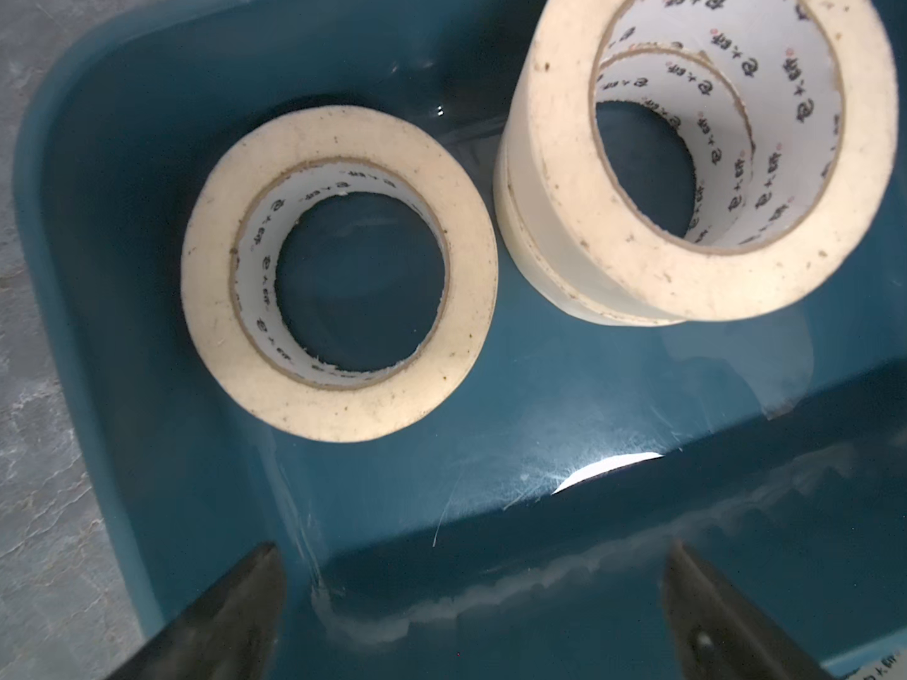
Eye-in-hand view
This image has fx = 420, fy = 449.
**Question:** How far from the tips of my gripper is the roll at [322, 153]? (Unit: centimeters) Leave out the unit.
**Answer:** 14

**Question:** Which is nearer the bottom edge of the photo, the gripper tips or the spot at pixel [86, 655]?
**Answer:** the spot at pixel [86, 655]

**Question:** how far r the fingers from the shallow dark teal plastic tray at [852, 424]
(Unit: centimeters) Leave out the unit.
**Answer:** 22

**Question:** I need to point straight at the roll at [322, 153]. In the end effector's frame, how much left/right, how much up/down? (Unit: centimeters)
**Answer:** 5 left, then 7 up

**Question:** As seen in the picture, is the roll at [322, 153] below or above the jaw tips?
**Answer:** above

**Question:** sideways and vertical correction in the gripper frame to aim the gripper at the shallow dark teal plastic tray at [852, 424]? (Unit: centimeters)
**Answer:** 19 right, then 5 down

